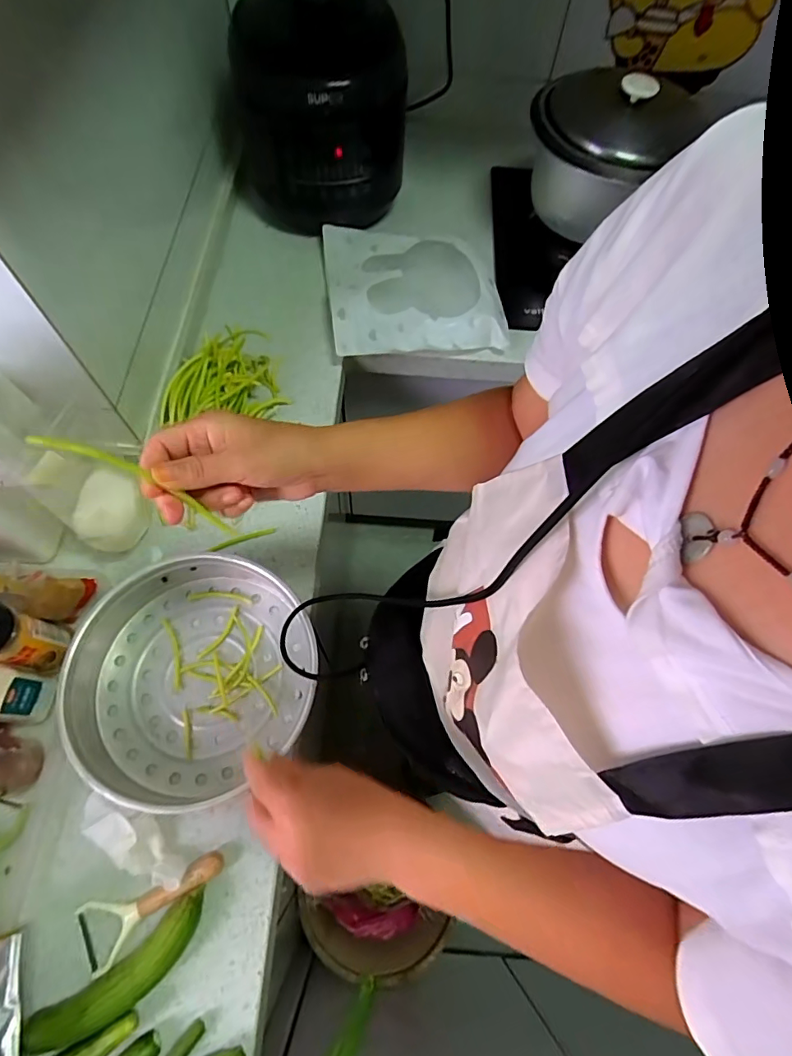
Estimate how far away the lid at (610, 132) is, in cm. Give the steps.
Endpoints: (532, 100), (690, 143)
True size ≈ 24.2 cm
Apparent size = √((690 - 532)² + (143 - 100)²) = 164 px
Focal length ≈ 500 px
Distance = focal length × true size / apparent size = 500 × 24.2 / 164 = 73.8 cm
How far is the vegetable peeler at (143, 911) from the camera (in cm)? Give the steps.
Endpoints: (91, 971), (223, 855)
True size ≈ 16.9 cm
Apparent size = √((223 - 91)² + (971 - 855)²) = 176 px
Distance = focal length × true size / apparent size = 500 × 16.9 / 176 = 48.0 cm
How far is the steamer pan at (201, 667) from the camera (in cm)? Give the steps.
Endpoints: (185, 555), (185, 812)
True size ≈ 28.4 cm
Apparent size = 812 - 555 = 257 px
Distance = focal length × true size / apparent size = 500 × 28.4 / 257 = 55.3 cm
